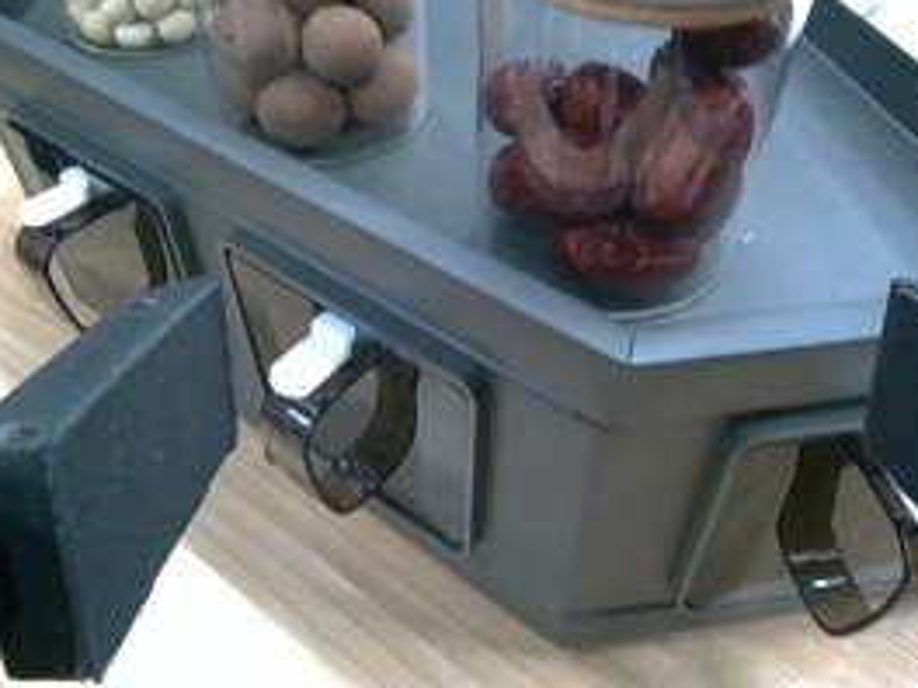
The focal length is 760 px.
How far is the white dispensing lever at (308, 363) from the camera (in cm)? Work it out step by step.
Real size ≈ 2.1 cm
Edge pixels: (281, 394), (349, 319)
Apparent size = sqrt((349 - 281)^2 + (394 - 319)^2) = 101 px
Distance = focal length * real size / apparent size = 760 * 2.1 / 101 = 15.8 cm
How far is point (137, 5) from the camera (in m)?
0.22
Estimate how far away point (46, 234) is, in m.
0.20
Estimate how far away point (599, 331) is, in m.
0.13
